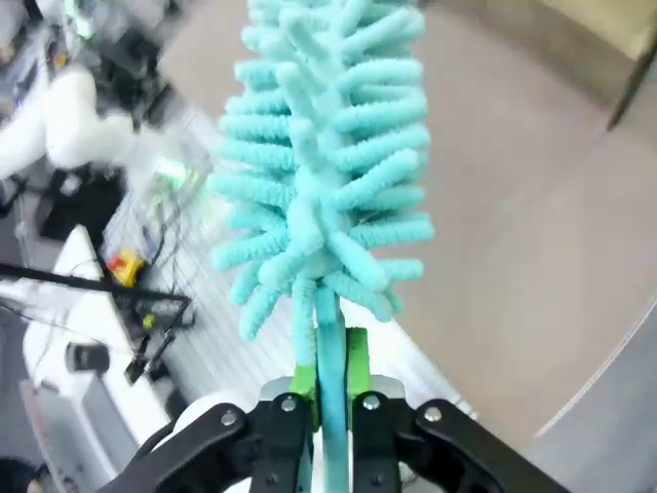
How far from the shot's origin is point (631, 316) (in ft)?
1.230

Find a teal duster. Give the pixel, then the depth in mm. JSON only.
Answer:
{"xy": [319, 175], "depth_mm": 101}

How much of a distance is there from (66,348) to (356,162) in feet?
3.114

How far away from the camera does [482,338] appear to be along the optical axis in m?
0.458

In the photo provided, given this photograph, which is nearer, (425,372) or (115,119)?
(425,372)

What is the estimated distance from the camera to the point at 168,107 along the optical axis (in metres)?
2.215

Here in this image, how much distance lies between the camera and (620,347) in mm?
376

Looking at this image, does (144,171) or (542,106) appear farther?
(144,171)

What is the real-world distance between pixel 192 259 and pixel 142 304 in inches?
8.38

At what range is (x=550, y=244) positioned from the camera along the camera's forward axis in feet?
1.438

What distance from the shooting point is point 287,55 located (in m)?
0.098

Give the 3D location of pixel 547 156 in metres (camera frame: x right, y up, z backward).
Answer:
(0.312, 0.139, -0.452)

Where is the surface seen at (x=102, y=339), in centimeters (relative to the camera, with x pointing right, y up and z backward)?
(-58.5, -22.0, -81.6)

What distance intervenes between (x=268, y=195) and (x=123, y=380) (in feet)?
2.844

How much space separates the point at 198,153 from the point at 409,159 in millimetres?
935

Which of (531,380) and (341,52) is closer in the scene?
(341,52)

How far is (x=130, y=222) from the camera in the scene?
3.252 ft

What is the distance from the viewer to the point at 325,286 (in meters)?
0.112
